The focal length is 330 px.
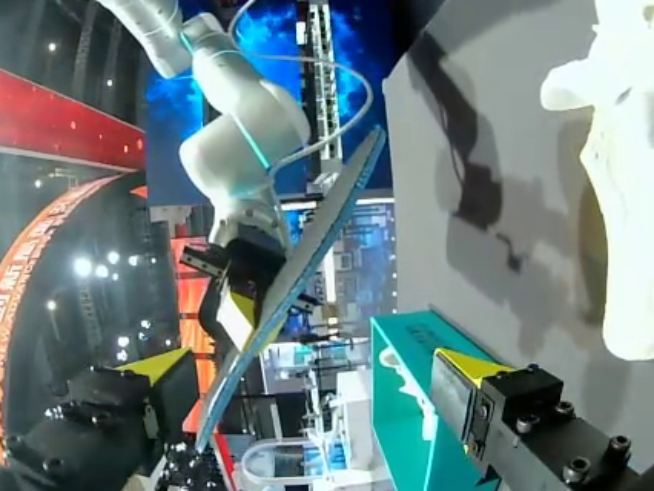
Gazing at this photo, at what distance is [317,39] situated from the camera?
2229 millimetres

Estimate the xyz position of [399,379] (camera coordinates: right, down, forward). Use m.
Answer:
(0.172, 0.319, 0.711)

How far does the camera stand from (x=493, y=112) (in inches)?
15.39

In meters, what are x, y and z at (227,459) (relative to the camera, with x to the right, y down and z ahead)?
(-1.995, 4.325, 5.298)

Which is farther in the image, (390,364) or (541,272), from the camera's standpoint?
(390,364)

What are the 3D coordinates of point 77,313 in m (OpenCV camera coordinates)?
(-3.762, 1.053, 3.764)

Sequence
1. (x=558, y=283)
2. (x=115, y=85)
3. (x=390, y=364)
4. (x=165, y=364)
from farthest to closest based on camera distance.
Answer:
(x=115, y=85) → (x=390, y=364) → (x=558, y=283) → (x=165, y=364)

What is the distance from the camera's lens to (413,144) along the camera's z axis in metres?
0.726

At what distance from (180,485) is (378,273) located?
6023 millimetres

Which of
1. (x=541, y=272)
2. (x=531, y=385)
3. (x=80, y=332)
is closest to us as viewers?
(x=531, y=385)

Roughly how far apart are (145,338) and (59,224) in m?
2.834

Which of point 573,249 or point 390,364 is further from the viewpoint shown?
point 390,364

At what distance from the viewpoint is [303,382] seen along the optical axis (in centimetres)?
615.4

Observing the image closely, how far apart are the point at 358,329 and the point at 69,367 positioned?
470.8cm

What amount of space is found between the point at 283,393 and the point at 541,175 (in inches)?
260.29

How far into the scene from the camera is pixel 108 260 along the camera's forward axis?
14.769ft

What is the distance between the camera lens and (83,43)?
127.87 inches

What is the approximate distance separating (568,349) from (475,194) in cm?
28.6

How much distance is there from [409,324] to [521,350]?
0.910ft

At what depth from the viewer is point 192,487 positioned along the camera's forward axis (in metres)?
4.931

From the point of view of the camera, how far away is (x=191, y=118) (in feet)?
7.023

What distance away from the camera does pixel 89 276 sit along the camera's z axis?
4.076m

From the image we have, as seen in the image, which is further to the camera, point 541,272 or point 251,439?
point 251,439
